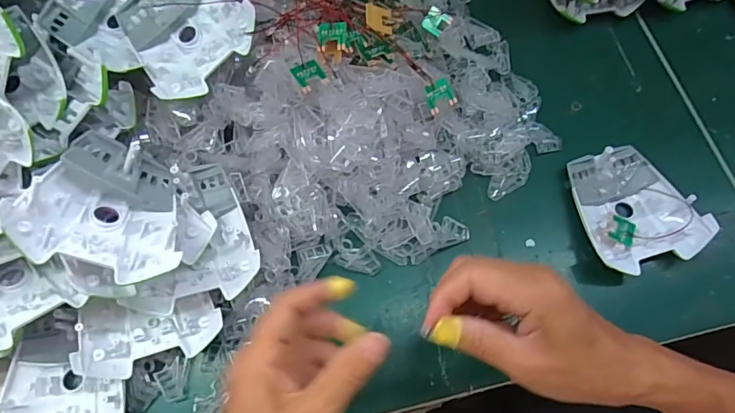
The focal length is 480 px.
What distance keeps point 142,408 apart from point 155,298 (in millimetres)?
90

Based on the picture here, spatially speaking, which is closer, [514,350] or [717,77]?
[514,350]

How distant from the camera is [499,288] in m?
0.27

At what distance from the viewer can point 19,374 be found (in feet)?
1.21

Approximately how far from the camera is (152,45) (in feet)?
1.33

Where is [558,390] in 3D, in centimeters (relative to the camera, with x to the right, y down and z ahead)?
(10.6, 10.3, 26.8)

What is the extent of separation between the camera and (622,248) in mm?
404

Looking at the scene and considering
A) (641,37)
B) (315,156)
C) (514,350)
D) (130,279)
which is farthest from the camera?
(641,37)

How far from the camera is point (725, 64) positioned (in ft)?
1.64

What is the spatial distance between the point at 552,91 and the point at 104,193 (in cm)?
41.2

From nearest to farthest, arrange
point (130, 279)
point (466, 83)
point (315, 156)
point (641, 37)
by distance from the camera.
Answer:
point (130, 279), point (315, 156), point (466, 83), point (641, 37)

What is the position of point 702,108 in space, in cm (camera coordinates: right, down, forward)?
(33.2, -9.8, 47.8)

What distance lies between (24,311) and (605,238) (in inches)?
17.36

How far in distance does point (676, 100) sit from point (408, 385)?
388mm

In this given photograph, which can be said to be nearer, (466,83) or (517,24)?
(466,83)

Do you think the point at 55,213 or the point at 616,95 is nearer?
the point at 55,213

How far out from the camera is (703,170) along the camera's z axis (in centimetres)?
45.3

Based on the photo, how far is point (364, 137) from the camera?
392 mm

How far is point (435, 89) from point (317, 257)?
18.0 cm

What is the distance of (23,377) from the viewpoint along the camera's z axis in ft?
1.21

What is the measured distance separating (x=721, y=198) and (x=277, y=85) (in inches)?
16.16

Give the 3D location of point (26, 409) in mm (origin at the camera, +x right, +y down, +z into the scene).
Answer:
(-258, 154, 364)

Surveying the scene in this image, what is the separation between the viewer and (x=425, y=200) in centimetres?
43.3
